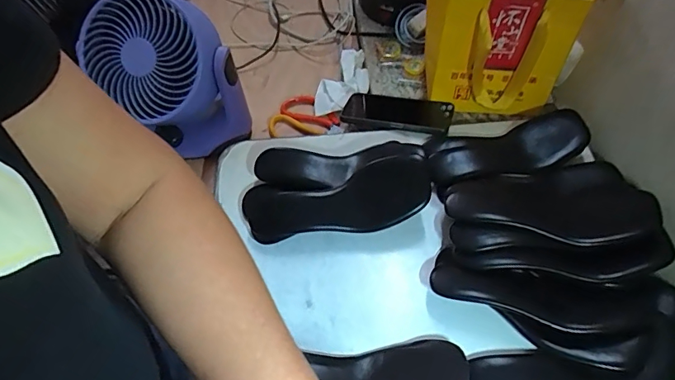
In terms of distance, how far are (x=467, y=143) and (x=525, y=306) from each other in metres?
0.25

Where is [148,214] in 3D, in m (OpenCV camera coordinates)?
(-0.122, 0.016, 0.300)

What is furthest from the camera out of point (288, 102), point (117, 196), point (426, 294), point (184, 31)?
point (288, 102)

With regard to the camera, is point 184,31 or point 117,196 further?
point 184,31

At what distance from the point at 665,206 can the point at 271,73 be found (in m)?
0.63

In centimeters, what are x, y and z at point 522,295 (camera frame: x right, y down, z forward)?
(19.5, 11.1, 48.7)

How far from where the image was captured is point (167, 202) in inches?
12.01

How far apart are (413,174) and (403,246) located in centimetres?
9.0

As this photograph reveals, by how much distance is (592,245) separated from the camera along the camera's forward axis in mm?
491

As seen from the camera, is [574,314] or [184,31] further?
[184,31]

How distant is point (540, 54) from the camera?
2.042 feet

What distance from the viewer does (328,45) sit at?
862mm

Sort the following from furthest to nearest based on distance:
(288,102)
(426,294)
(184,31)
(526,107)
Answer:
(288,102) → (526,107) → (184,31) → (426,294)

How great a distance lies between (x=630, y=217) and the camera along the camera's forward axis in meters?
0.50

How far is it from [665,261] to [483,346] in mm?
204

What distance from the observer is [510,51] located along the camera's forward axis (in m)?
0.63

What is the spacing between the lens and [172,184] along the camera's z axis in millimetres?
311

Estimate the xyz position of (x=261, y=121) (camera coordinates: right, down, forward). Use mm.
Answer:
(-127, -113, 766)

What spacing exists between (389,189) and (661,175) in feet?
1.02

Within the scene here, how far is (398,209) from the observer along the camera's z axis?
549mm

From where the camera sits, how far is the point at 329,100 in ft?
2.52

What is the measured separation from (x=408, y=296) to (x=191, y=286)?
0.31 metres

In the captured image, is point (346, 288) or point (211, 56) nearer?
point (346, 288)
